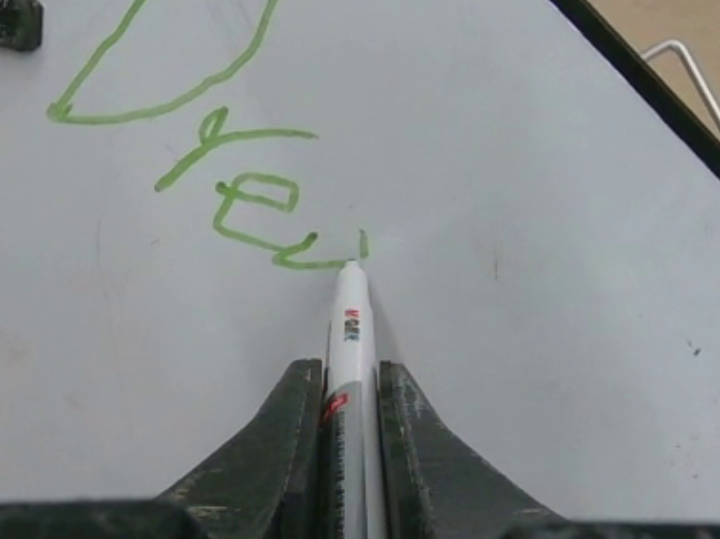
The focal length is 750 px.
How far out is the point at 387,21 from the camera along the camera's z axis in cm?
18.1

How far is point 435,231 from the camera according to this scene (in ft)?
0.63

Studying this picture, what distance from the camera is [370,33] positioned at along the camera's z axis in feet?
0.60

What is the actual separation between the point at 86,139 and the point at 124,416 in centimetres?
8.4

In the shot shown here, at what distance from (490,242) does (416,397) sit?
7.9 cm

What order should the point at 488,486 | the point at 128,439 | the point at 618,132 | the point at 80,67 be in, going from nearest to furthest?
the point at 488,486 < the point at 618,132 < the point at 80,67 < the point at 128,439

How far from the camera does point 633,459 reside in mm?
198

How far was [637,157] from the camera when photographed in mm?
177

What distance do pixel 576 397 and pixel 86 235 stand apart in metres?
0.14

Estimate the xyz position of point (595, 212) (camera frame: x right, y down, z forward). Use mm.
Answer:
(57, -14, 182)

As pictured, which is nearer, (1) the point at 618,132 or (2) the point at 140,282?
(1) the point at 618,132

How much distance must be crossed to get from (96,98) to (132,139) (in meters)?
0.01

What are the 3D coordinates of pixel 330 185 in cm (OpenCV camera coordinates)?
(-0.8, -2.2, 19.5)

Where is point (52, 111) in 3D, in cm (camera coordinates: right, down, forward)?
(-8.5, -4.4, 20.8)

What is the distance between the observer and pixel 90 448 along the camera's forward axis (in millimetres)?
236

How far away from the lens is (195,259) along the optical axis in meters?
0.21

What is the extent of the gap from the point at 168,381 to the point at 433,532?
0.17 metres

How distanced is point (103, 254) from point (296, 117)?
0.235ft

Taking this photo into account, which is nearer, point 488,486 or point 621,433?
point 488,486

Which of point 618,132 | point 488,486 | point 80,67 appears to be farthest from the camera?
point 80,67

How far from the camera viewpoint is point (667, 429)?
193 mm

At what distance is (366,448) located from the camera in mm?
111

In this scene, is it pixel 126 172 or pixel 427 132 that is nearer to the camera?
pixel 427 132
